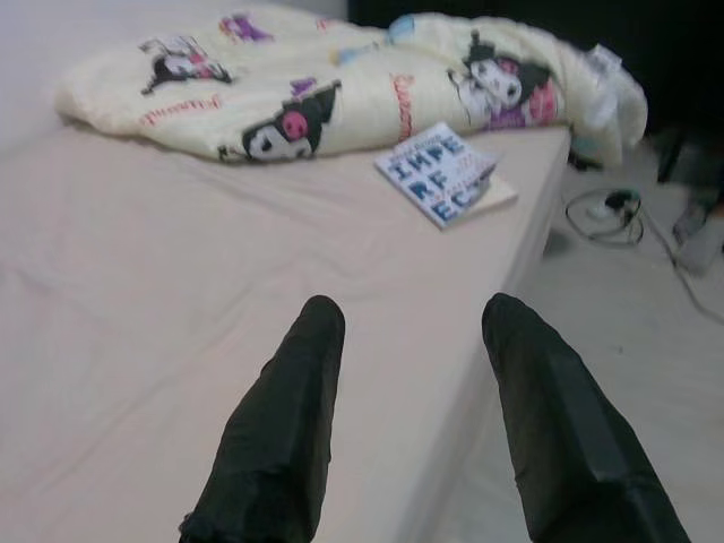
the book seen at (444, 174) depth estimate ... 705 mm
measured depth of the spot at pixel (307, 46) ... 1026 mm
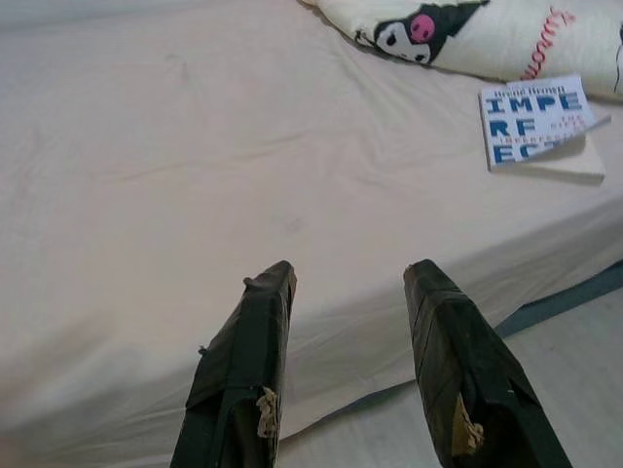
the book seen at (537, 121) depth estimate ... 566 mm
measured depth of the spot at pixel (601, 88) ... 609 mm
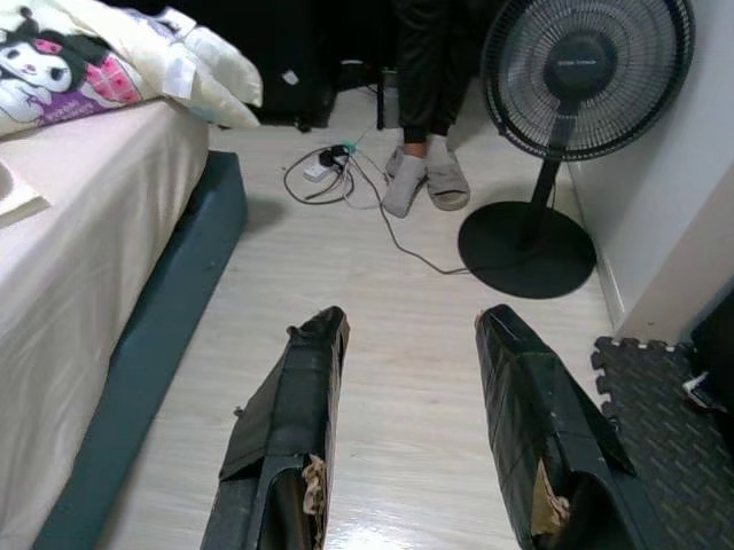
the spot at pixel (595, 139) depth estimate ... 825 mm
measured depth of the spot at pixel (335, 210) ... 1266 mm
